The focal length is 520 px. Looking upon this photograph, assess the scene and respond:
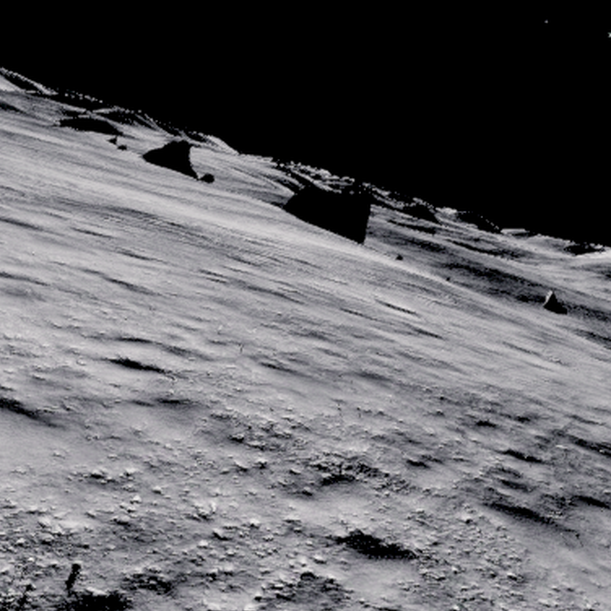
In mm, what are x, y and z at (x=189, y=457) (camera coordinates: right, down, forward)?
(-1142, 1539, 5183)

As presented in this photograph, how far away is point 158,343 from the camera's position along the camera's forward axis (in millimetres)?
8176

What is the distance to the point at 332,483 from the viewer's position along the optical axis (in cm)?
536

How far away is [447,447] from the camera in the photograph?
711 centimetres

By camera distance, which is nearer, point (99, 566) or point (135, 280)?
point (99, 566)

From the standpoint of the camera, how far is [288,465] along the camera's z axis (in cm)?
549

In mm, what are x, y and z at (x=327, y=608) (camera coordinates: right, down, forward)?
(165, 2253, 3625)

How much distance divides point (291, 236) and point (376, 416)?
30.5m

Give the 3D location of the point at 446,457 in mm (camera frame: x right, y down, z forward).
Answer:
(1932, 2089, 6765)

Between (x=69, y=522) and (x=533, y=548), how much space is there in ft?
14.7

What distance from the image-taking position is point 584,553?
526cm

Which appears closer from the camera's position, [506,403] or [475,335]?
[506,403]

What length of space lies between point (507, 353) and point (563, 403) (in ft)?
14.8

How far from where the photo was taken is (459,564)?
4498 mm

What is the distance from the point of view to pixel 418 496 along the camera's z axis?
5.55m

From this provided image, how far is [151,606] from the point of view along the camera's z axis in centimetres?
332

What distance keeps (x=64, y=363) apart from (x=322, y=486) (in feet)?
11.8

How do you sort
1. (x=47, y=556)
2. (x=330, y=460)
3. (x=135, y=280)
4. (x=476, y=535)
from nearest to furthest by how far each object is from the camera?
(x=47, y=556)
(x=476, y=535)
(x=330, y=460)
(x=135, y=280)

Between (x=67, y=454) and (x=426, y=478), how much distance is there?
3.88 meters

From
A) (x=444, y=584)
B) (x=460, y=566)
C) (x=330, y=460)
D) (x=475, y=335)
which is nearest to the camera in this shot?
(x=444, y=584)

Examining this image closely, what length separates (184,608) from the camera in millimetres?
3364

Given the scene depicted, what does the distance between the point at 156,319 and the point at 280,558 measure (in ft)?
20.1

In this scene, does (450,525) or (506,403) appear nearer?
(450,525)
